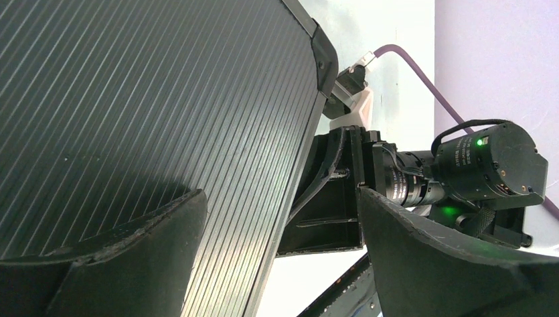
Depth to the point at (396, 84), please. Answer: around 0.547 m
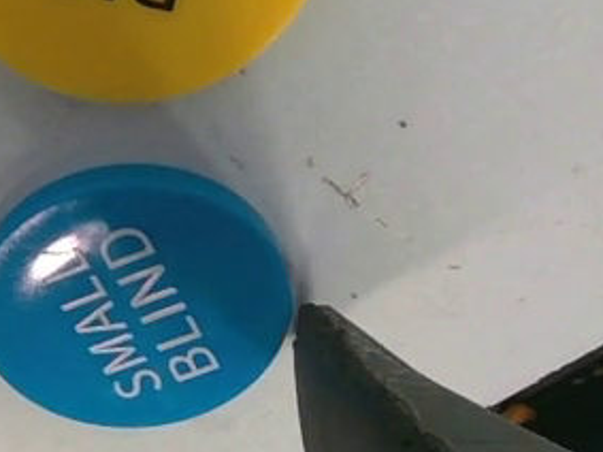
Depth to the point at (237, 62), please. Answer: around 0.121 m
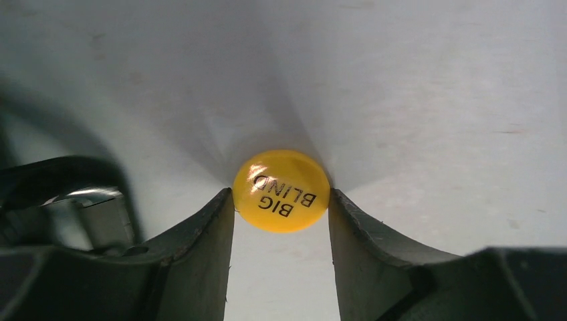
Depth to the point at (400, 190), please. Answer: around 0.147 m
